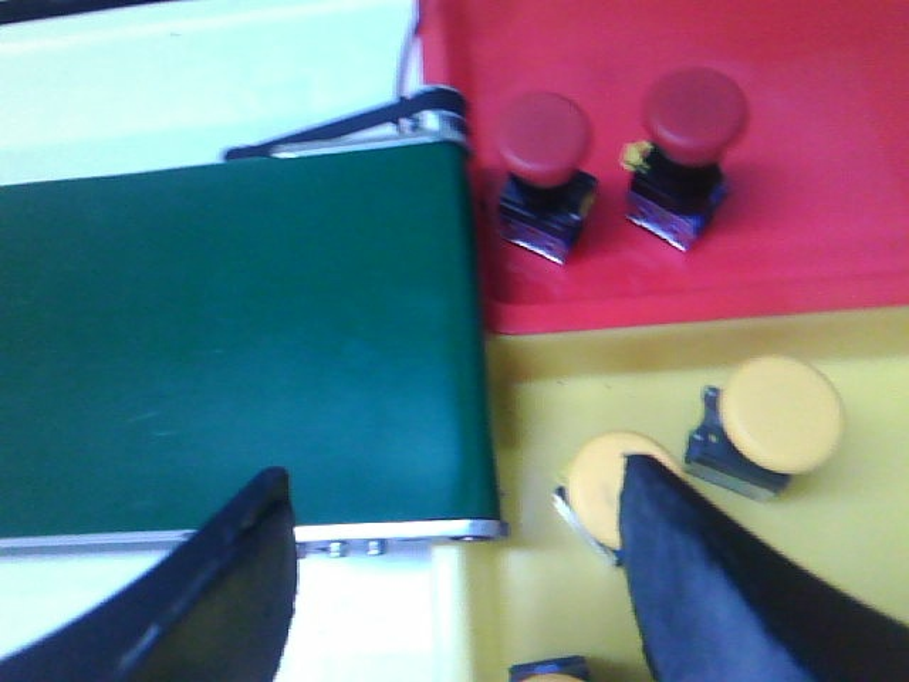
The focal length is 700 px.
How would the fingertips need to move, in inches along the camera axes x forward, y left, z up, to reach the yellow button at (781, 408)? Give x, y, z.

4.5, -4.2, 0.2

